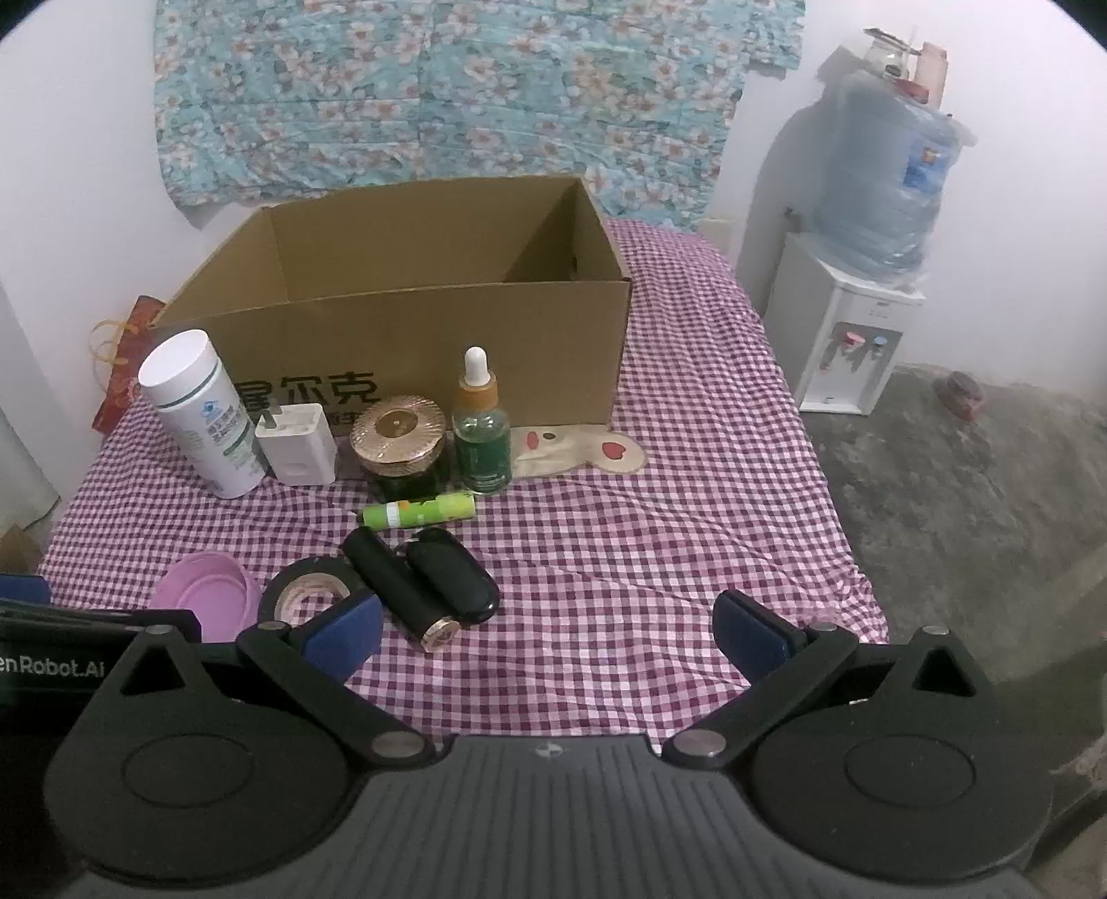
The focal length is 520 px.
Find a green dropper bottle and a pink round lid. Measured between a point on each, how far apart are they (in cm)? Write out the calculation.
Green dropper bottle: at (482, 429), depth: about 27.3 cm
Pink round lid: at (209, 585), depth: about 25.4 cm
Gap in the image plane: about 18.9 cm
Depth gap = 27.3 - 25.4 = 1.9 cm
Distance = sqrt(gap in the image plane^2 + depth gap^2) = sqrt(18.9^2 + 1.9^2) = 19.0 cm
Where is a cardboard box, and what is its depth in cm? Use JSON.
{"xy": [351, 298], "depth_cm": 26.0}
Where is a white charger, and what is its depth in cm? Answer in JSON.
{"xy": [294, 435], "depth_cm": 27.9}
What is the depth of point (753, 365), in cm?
40.6
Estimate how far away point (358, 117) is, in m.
0.807
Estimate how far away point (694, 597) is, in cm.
27.0
